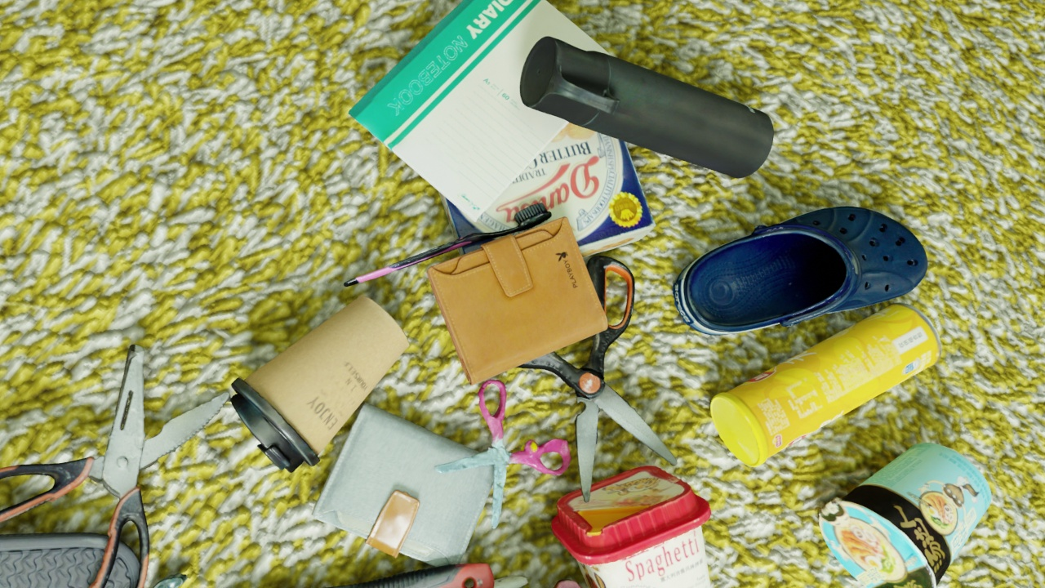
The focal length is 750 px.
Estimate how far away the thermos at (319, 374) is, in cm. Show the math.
Edge pixels: (253, 436), (404, 333)
True size across the line of sight ≈ 14.9 cm
Apparent size = √((404 - 253)² + (436 - 333)²) = 183 px
Depth = focal length × true size / apparent size = 750 × 14.9 / 183 = 61.1 cm
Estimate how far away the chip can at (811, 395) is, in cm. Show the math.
Edge pixels: (720, 438), (933, 328)
True size across the line of sight ≈ 22.3 cm
Apparent size = √((933 - 720)² + (438 - 328)²) = 240 px
Depth = focal length × true size / apparent size = 750 × 22.3 / 240 = 69.7 cm
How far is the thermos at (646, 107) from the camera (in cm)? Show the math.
Edge pixels: (523, 64), (771, 149)
True size across the line of sight ≈ 23.2 cm
Apparent size = √((771 - 523)² + (149 - 64)²) = 262 px
Depth = focal length × true size / apparent size = 750 × 23.2 / 262 = 66.4 cm
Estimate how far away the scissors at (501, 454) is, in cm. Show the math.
Edge pixels: (482, 383), (566, 470)
True size across the line of sight ≈ 10.4 cm
Apparent size = √((566 - 482)² + (470 - 383)²) = 121 px
Depth = focal length × true size / apparent size = 750 × 10.4 / 121 = 64.5 cm
